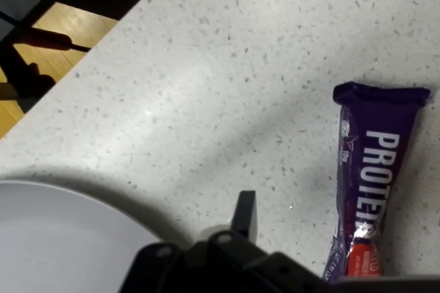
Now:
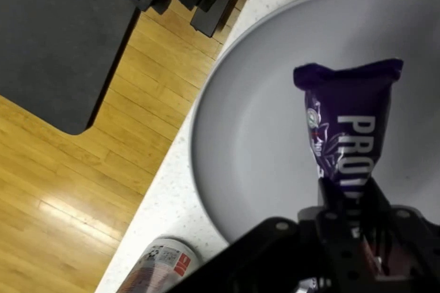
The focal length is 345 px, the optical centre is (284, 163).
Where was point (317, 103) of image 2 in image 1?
moved
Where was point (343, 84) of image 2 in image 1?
moved
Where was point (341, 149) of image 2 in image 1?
moved
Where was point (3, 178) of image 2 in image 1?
out of view
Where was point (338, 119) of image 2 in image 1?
moved
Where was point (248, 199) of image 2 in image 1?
out of view
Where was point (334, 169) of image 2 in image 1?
moved
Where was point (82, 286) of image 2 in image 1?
out of view
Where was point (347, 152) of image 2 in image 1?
moved
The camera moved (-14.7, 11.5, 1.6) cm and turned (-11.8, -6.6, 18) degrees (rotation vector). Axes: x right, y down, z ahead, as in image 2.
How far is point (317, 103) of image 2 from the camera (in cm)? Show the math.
Match in image 1: it moved, so can't triangulate
Depth by eye ≈ 13.5 cm
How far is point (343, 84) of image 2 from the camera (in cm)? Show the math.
Match in image 1: it moved, so can't triangulate
Depth by eye ≈ 13.2 cm
